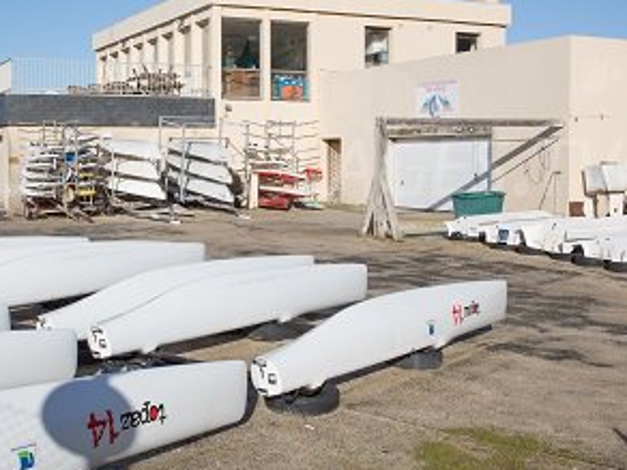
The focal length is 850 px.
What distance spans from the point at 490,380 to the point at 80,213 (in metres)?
17.0

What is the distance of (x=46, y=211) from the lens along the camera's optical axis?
2328cm

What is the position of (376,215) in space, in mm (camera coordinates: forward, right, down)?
(18533, 1340, -425)

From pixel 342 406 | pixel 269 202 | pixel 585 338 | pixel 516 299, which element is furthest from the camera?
pixel 269 202

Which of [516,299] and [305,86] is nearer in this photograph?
[516,299]

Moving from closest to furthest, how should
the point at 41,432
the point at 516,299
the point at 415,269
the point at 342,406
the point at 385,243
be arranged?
1. the point at 41,432
2. the point at 342,406
3. the point at 516,299
4. the point at 415,269
5. the point at 385,243

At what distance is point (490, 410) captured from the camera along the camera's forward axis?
7.04 m

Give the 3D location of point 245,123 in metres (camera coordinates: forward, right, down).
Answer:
(27.17, -2.18, -3.58)

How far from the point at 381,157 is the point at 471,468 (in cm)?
1270

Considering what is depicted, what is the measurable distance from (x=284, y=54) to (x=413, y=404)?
2423 centimetres

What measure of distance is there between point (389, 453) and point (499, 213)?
13534mm

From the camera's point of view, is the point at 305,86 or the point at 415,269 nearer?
the point at 415,269

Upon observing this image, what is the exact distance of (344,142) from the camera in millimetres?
27812

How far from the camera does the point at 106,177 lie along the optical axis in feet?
77.3

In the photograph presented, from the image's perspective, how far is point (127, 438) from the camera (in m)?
5.33

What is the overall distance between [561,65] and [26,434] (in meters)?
17.5

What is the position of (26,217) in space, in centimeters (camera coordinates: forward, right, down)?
(2269, -780, -47)

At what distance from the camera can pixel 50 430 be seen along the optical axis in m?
4.86

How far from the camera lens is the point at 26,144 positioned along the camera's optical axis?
23944 millimetres

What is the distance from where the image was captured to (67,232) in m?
19.3

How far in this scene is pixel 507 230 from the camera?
16.8 meters

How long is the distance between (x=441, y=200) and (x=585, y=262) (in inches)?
345

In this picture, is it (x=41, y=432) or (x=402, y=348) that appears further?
(x=402, y=348)
